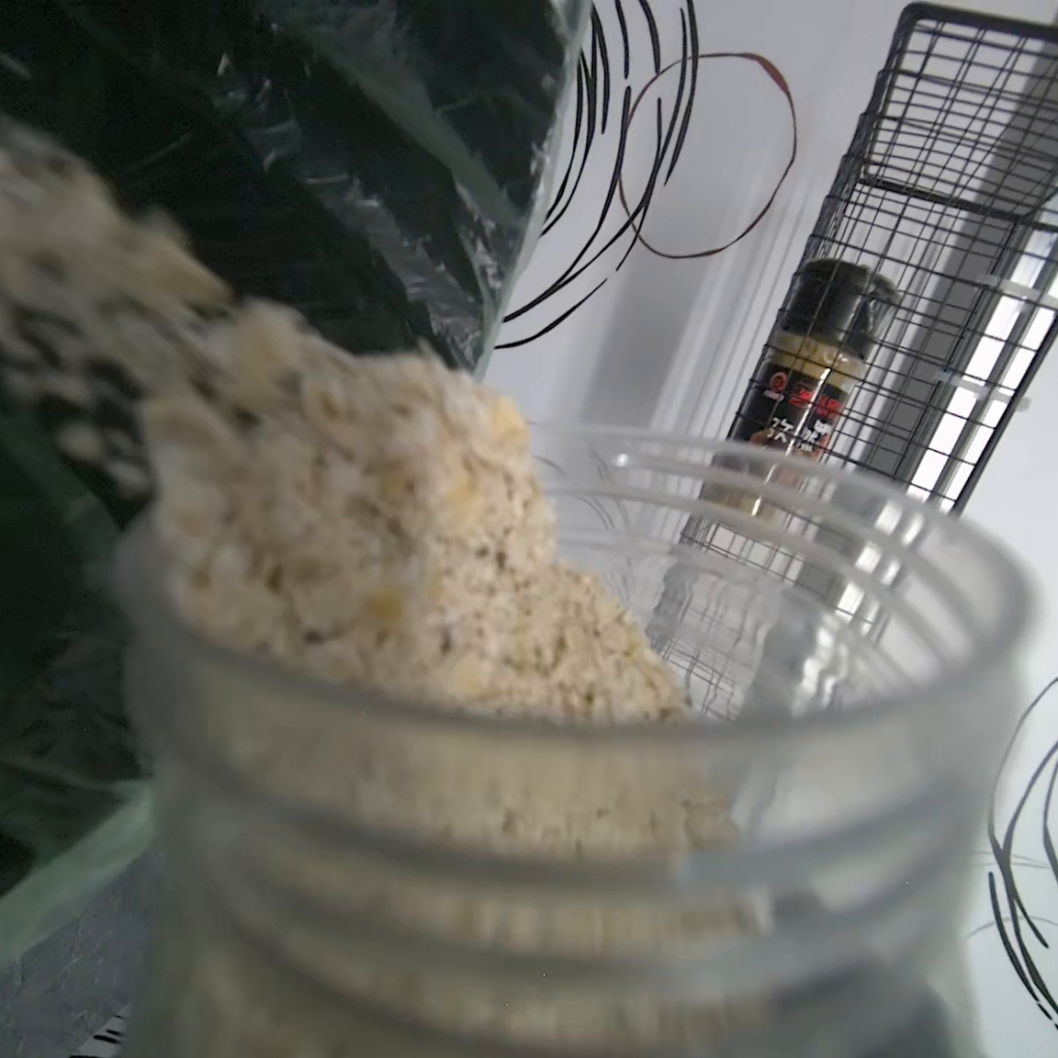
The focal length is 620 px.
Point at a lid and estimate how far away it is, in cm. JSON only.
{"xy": [838, 300], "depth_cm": 24.1}
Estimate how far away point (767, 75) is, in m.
0.397
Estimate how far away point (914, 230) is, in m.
0.345
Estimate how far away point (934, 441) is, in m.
0.357
